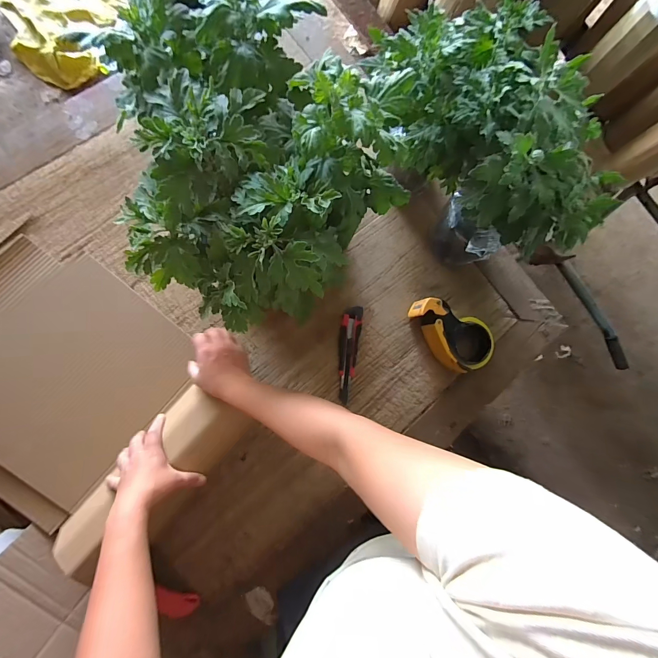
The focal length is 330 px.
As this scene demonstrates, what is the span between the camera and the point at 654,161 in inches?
36.90

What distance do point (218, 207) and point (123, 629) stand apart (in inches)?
17.11

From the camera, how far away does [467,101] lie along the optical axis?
17.08 inches

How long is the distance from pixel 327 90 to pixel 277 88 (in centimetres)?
12.2

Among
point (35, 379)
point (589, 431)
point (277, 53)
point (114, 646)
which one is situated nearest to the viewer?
point (114, 646)

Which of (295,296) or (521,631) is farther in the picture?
(295,296)

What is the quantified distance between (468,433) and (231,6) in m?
1.301

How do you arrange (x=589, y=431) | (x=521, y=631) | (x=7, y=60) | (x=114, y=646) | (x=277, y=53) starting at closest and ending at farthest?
(x=521, y=631), (x=114, y=646), (x=277, y=53), (x=7, y=60), (x=589, y=431)

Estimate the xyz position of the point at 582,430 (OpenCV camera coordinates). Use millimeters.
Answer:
(1154, 461, 1512)

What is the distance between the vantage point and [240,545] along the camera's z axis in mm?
577

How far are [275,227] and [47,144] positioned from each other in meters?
0.567

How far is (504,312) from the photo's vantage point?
72.2 cm

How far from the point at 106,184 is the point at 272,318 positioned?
394mm

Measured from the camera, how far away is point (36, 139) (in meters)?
0.607

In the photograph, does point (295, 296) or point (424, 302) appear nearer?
point (295, 296)

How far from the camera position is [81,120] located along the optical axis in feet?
2.054

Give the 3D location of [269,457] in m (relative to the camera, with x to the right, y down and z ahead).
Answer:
(-0.113, 0.244, 0.628)

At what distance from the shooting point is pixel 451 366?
2.159 ft

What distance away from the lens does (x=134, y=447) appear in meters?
0.491

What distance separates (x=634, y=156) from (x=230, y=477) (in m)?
1.349

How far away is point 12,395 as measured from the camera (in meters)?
0.567

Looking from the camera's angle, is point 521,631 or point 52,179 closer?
point 521,631

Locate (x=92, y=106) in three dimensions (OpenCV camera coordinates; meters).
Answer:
(-0.448, -0.421, 0.627)
